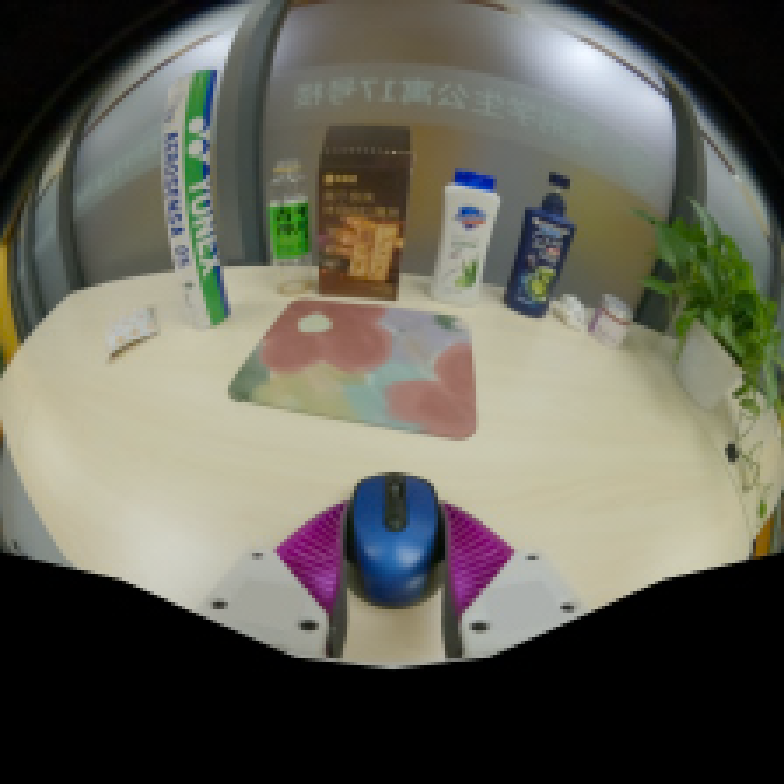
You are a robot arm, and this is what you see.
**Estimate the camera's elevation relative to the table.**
roughly 21.8 cm

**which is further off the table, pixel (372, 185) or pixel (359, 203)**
pixel (372, 185)

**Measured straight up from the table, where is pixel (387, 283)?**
roughly 3.2 cm

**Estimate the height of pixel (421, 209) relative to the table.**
roughly 10.2 cm

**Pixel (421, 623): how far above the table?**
roughly 0.0 cm

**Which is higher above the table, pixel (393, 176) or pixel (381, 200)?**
pixel (393, 176)

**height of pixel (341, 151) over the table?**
roughly 21.8 cm

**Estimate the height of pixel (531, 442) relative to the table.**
roughly 0.0 cm

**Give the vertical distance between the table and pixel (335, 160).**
roughly 20.5 cm

